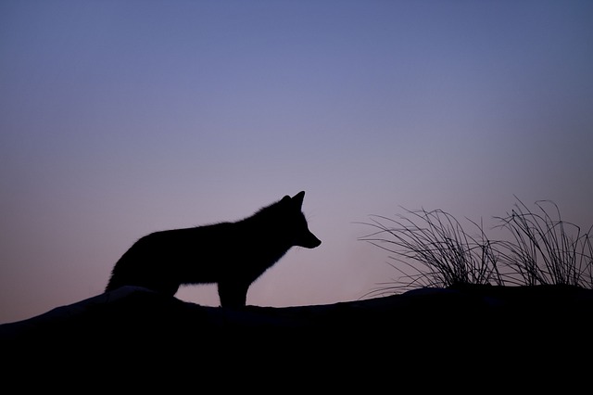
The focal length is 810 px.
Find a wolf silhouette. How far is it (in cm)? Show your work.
Pixel: (217, 252)
Edges: (109, 280), (308, 228)
Span in the image = √((308 - 109)² + (280 - 228)²) = 206 px
Physical span ≈ 68.0 cm
Distance from the camera = focal length · physical span / span in the image = 810 · 68.0 / 206 = 267.4 cm
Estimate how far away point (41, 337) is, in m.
1.41
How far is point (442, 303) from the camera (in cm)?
150.8
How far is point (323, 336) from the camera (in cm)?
148.3
